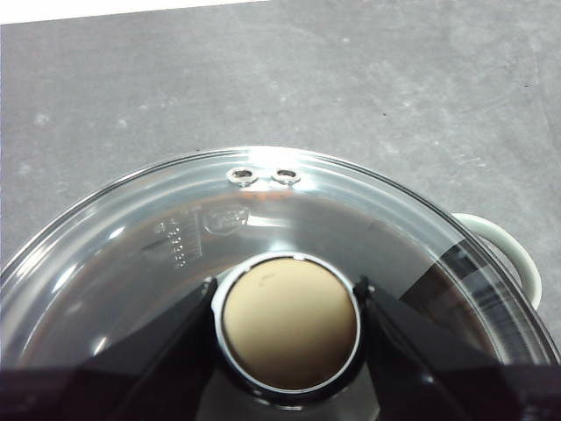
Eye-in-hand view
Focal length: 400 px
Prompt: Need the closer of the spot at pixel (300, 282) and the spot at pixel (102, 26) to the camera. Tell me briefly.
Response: The spot at pixel (300, 282) sits closer.

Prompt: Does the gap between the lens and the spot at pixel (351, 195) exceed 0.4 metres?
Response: no

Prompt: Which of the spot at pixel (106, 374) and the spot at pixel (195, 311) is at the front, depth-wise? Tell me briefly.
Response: the spot at pixel (106, 374)

